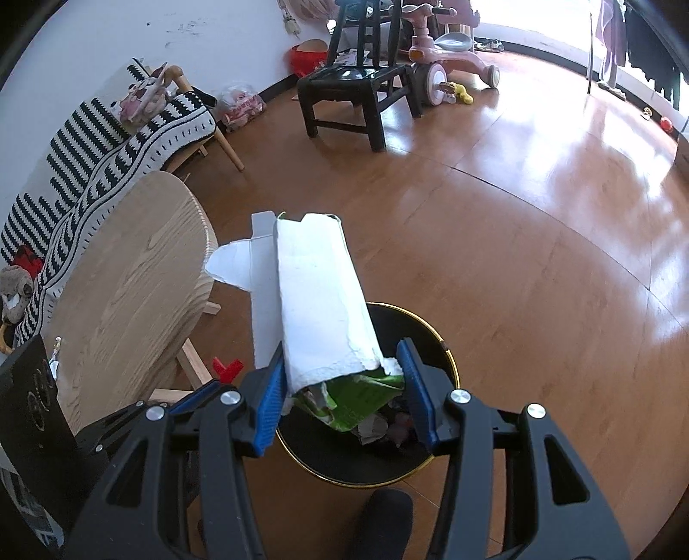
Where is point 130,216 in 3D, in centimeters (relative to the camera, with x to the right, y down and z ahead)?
(-37.6, -11.5, 33.7)

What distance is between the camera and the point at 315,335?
0.103 m

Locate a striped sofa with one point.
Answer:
(108, 138)

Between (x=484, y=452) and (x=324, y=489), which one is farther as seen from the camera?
(x=324, y=489)

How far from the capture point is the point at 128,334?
0.198 meters

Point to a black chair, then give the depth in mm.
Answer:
(353,86), 737 mm

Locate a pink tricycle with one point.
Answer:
(448,56)

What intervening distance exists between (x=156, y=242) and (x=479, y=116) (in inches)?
49.14

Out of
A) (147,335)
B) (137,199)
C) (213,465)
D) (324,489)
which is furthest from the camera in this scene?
(324,489)

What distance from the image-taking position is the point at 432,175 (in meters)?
0.780

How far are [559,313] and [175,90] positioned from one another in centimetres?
163.1

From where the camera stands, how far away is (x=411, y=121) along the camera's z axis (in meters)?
0.975

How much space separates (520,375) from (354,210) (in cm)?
64.4

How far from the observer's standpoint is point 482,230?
0.636 meters

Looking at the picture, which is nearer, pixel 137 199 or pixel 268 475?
pixel 137 199

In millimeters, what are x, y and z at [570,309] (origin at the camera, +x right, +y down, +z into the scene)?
(549, 67, 467)

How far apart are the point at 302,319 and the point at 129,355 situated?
214 mm

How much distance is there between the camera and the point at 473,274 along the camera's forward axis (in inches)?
23.14

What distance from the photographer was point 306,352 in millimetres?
99

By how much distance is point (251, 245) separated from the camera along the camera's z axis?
0.498 feet
